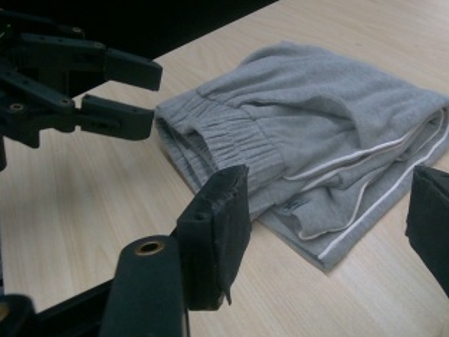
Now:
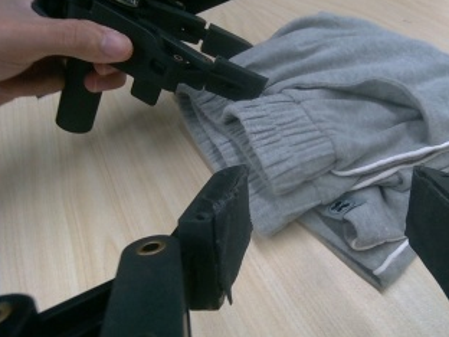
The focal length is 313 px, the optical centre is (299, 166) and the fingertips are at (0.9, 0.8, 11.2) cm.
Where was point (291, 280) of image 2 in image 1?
[253, 270]
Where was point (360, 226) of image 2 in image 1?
[304, 220]
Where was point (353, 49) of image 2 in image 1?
[304, 72]
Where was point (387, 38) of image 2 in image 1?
[335, 61]
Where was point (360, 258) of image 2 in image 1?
[308, 247]
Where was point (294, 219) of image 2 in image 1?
[254, 219]
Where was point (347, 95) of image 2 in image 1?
[298, 111]
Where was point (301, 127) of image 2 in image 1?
[256, 142]
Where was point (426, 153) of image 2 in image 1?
[360, 156]
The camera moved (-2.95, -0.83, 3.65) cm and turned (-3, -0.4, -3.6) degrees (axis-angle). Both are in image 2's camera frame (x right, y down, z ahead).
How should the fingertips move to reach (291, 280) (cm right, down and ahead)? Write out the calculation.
Match in image 1: (253, 270)
Lens distortion: small
Without the rotation = (253, 270) rotated by (3, 0.4, 3.6) degrees = (250, 249)
Parallax in x = 250 - 291 = -41 px
Pixels from centre = 250 - 299 = -49 px
Depth = (focal length * move right - pixels from centre * move ahead) / parallax = (313 * (-2.95) - (-49) * 3.65) / (-41) = (-923.35 - (-178.85)) / (-41) = -744.5 / (-41) = 18.2 cm
Right of the camera = (x - centre x) * depth / focal length = (291 - 299) * 18.2 / 313 = -0.5 cm
Down from the camera = (y - centre y) * depth / focal length = (280 - 166) * 18.2 / 313 = 6.6 cm
From the fingertips = (right, down, depth) - fingertips = (-0.5, 6.6, 18.2) - (0.9, 0.8, 11.2) = (-1.4, 5.8, 7.0) cm
Is that point where the fingertips would close? no
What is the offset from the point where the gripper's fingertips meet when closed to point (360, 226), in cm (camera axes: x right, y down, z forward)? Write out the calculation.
Match in image 1: (304, 220)
Lens distortion: small
Without the rotation = (304, 220) rotated by (3, 0.4, 3.6) degrees = (303, 204)
Parallax in x = 303 - 360 = -57 px
Pixels from centre = 303 - 299 = 4 px
Depth = (focal length * move right - pixels from centre * move ahead) / parallax = (313 * (-2.95) - 4 * 3.65) / (-57) = (-923.35 - 14.6) / (-57) = -937.95 / (-57) = 16.5 cm
Right of the camera = (x - centre x) * depth / focal length = (360 - 299) * 16.5 / 313 = 3.2 cm
Down from the camera = (y - centre y) * depth / focal length = (226 - 166) * 16.5 / 313 = 3.2 cm
From the fingertips = (right, down, depth) - fingertips = (3.2, 3.2, 16.5) - (0.9, 0.8, 11.2) = (2.3, 2.4, 5.3) cm
Is that point where the fingertips would close? no
